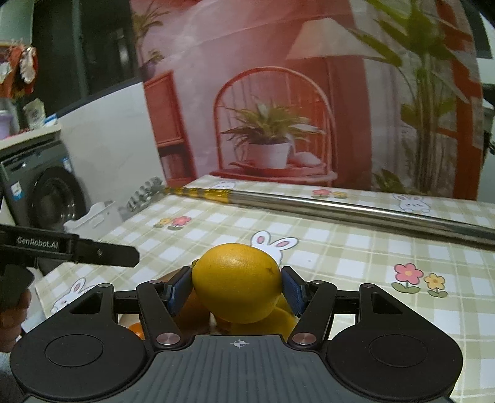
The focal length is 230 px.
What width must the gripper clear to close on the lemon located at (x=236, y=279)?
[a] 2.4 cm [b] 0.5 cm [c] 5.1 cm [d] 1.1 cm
c
